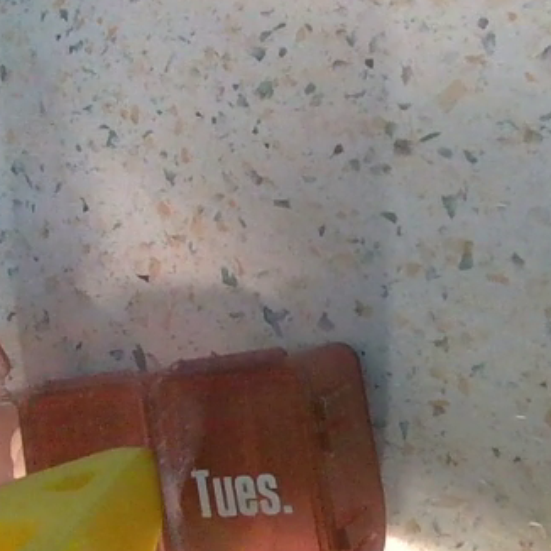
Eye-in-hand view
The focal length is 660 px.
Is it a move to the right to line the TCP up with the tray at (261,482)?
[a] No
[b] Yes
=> [a]
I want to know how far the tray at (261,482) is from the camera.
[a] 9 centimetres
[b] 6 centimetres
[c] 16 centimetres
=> [a]
